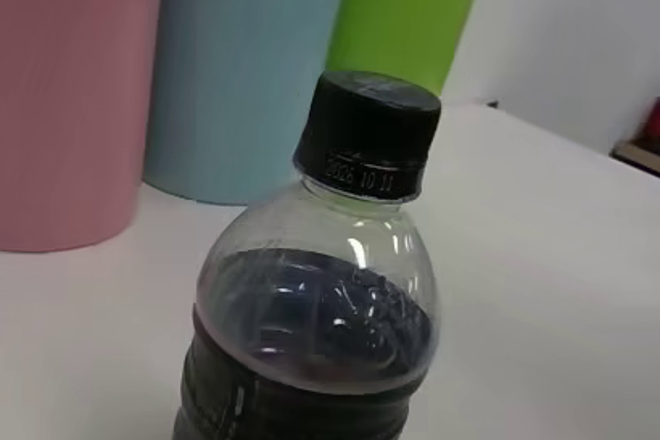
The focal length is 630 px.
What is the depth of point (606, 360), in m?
0.42
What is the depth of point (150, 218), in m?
0.46
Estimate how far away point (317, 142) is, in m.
0.15
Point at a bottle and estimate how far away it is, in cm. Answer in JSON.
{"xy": [301, 392], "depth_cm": 15.4}
